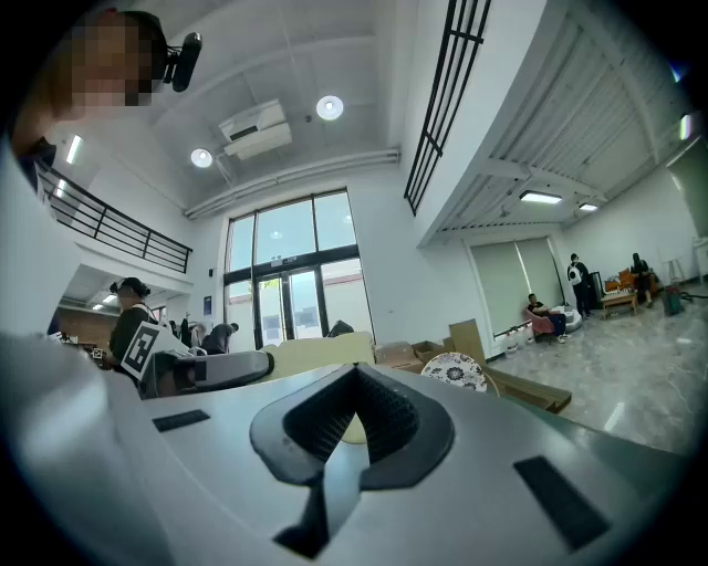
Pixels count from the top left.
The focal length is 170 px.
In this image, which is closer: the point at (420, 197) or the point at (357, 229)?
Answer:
The point at (420, 197)
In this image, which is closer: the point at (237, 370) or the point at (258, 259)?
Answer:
The point at (237, 370)
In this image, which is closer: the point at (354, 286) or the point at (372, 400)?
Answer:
The point at (372, 400)
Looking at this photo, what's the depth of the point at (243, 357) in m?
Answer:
~0.13 m
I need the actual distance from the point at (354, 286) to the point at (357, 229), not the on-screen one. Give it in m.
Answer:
~1.20 m
